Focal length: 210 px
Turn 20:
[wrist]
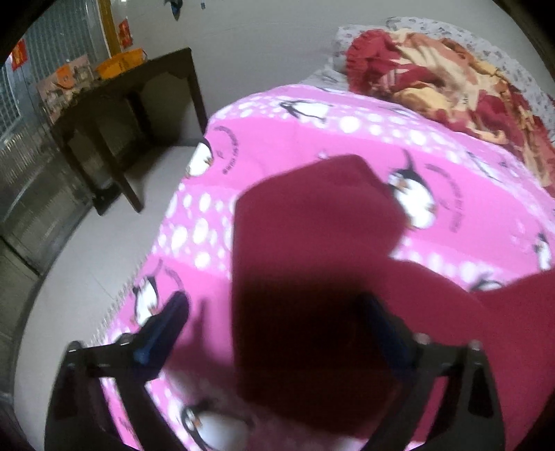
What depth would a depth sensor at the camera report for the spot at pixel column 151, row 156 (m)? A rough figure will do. 1.59 m
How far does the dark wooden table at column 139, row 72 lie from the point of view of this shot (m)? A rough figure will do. 0.78 m
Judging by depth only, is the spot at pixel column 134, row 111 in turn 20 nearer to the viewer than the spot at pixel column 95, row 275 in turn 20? no
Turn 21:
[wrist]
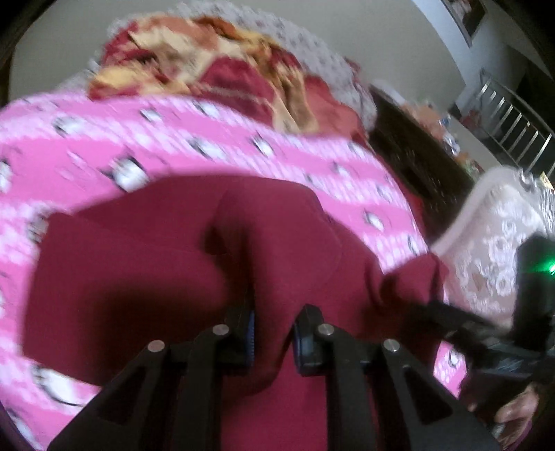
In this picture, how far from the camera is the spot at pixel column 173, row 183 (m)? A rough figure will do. 0.17 m
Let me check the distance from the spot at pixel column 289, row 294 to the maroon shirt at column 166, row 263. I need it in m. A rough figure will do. 0.09 m
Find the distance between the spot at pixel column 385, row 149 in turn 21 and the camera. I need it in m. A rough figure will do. 1.04 m
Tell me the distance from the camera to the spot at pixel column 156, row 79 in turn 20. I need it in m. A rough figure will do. 1.10 m
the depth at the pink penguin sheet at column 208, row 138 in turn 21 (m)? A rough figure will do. 0.27 m
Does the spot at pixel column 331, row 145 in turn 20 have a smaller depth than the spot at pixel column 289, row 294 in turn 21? no
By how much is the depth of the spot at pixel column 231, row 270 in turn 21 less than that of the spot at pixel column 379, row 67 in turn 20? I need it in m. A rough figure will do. 0.20 m
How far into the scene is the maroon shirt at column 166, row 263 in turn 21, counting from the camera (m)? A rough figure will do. 0.13 m
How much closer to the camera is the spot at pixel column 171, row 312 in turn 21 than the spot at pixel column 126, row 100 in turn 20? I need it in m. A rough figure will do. 1.13 m
